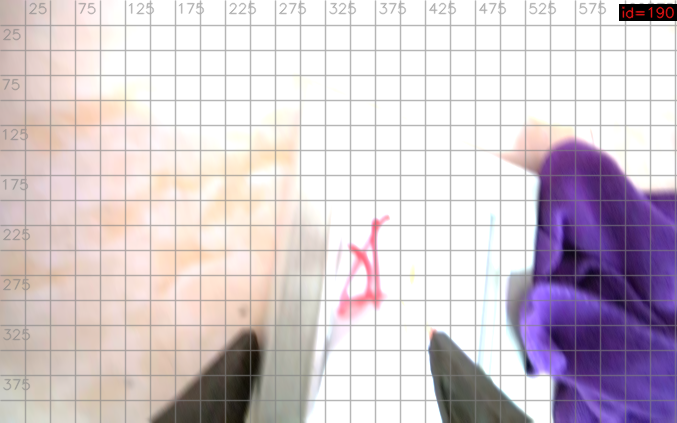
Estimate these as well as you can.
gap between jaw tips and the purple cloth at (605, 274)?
16.3 centimetres

